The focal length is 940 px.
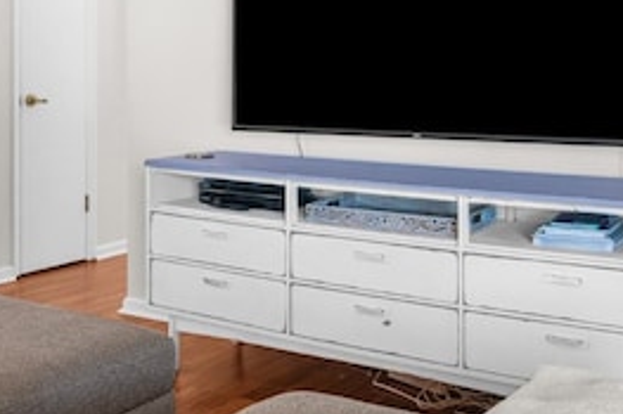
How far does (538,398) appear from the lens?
1.66 m

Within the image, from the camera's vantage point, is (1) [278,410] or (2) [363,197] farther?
(2) [363,197]

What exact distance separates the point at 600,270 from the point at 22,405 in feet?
4.96

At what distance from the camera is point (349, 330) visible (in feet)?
9.90

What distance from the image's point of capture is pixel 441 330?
285 cm

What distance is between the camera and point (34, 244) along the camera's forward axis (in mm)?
4877

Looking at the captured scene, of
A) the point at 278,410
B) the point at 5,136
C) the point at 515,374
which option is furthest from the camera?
the point at 5,136

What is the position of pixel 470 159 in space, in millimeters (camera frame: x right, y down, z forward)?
(544, -167, 3240)

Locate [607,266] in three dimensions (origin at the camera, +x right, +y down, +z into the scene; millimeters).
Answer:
(790, 152, 2565)

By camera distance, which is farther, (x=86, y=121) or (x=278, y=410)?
(x=86, y=121)

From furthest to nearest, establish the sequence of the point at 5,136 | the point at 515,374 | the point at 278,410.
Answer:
the point at 5,136
the point at 515,374
the point at 278,410

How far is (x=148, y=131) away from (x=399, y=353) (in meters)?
1.63

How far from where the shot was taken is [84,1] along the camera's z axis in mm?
5051

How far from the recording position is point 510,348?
2740 millimetres

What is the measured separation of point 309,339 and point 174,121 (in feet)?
4.18

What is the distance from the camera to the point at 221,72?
3779 mm

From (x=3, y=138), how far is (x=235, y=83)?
62.9 inches

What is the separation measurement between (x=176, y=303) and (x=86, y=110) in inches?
82.0

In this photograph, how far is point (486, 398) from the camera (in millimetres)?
3223

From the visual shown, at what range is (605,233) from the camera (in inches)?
105

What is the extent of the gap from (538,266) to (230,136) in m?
1.54

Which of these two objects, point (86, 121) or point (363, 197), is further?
point (86, 121)

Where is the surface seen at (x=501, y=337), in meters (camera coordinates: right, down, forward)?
(0.54, 0.36, 2.75)
